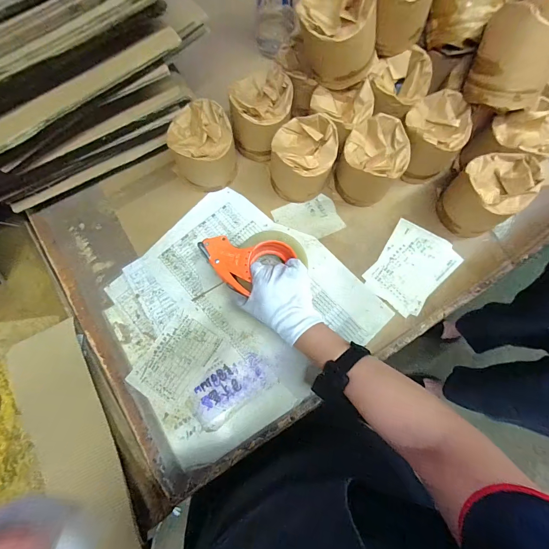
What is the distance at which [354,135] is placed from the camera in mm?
495

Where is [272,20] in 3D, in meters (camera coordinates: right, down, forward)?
(-0.003, -0.515, 0.631)

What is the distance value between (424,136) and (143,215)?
1.603 ft

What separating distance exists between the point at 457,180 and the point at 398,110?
0.504 feet

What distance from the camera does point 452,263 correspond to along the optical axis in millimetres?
540

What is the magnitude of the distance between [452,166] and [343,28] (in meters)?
0.322

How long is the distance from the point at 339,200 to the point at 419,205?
0.491 ft

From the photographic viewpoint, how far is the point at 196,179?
0.543m

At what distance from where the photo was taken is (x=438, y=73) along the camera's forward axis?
52.8 centimetres

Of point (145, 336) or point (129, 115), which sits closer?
point (129, 115)

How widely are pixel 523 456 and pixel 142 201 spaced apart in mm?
1742

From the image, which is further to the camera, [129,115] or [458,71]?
[458,71]

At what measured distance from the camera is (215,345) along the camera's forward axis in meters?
0.515

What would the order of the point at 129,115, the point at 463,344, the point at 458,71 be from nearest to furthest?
the point at 129,115
the point at 458,71
the point at 463,344

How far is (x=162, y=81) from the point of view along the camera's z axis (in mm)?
444

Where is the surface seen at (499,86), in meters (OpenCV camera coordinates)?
(0.323, -0.270, 0.445)

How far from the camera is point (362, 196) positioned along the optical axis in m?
0.561

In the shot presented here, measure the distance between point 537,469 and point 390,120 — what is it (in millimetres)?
1600

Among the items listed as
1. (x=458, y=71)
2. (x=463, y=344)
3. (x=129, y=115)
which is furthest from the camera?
(x=463, y=344)

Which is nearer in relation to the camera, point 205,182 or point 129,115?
point 129,115

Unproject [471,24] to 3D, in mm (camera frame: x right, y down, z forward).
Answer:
(295, -374, 464)

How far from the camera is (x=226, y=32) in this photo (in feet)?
2.009

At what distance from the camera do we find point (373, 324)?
0.518 m
